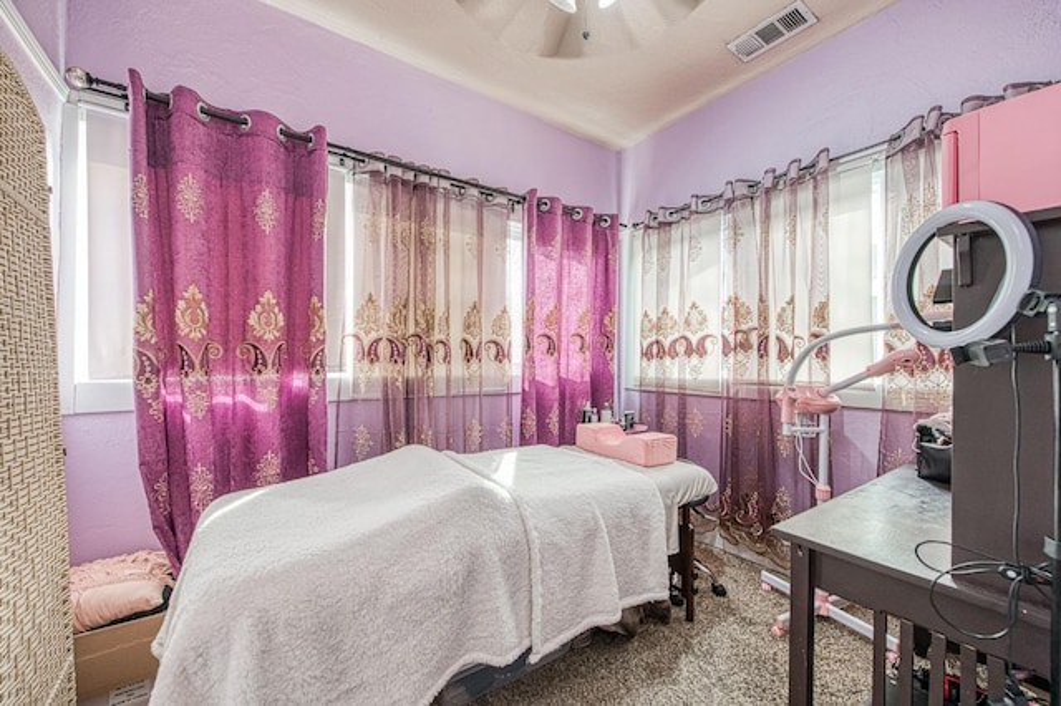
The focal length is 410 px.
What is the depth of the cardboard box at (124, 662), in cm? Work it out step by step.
Edges: (73, 642), (163, 618)
True span ≈ 28.5 cm
Span in pixels = √((163 - 73)² + (642 - 618)²) = 93 px
Distance = focal length × true span / span in pixels = 410 × 28.5 / 93 = 125.6 cm
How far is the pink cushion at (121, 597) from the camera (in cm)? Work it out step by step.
Edges: (70, 601), (172, 574)
True span ≈ 35.2 cm
Span in pixels = √((172 - 70)² + (601 - 574)²) = 106 px
Distance = focal length × true span / span in pixels = 410 × 35.2 / 106 = 136.2 cm
